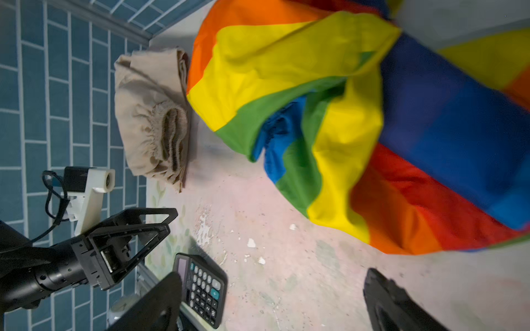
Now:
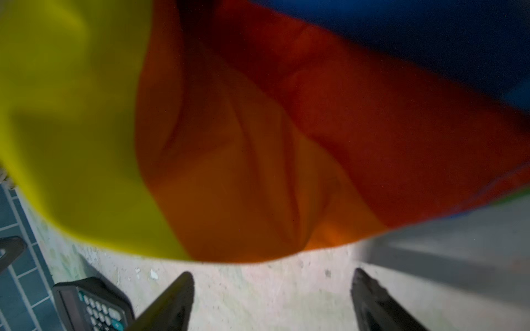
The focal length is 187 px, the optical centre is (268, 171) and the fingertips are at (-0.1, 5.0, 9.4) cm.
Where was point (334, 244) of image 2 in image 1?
[414, 253]
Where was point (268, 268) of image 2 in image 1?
[361, 267]
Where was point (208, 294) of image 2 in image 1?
[306, 280]
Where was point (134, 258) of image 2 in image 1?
[248, 247]
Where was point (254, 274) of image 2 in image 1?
[349, 269]
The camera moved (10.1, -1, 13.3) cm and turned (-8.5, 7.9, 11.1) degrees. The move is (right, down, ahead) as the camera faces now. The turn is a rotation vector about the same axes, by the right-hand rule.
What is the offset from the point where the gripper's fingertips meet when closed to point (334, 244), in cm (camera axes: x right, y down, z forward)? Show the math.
Same point in image 1: (414, 253)
Lens distortion: small, but non-square pixels can throw off triangulation
Estimated depth ≈ 9.8 cm
Right of the camera ≈ 3.5 cm
Down from the camera ≈ 3.6 cm
Offset = (right, down, depth) - fingertips = (3.5, 3.6, 9.8) - (-0.1, 5.0, 9.4) = (3.6, -1.4, 0.4) cm
Between the fingers? maybe
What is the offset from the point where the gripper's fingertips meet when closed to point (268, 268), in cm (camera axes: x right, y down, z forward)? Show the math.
Same point in image 1: (361, 267)
Lens distortion: small
With the camera's turn undone = (361, 267) rotated by (8.5, -7.9, -11.1) degrees = (339, 215)
Shift in x = 339 - 268 = 71 px
Pixels from centre = 339 - 268 = 71 px
Depth = (focal length · move right - pixels from centre · move ahead) / shift = (187 · 10.1 - 71 · 13.3) / 71 = (1888.7 - 944.3) / 71 = 944.4 / 71 = 13.3 cm
Right of the camera ≈ 0.0 cm
Down from the camera ≈ 6.5 cm
Offset = (right, down, depth) - fingertips = (0.0, 6.5, 13.3) - (-0.1, 5.0, 9.4) = (0.1, 1.5, 3.9) cm
Between the fingers? no
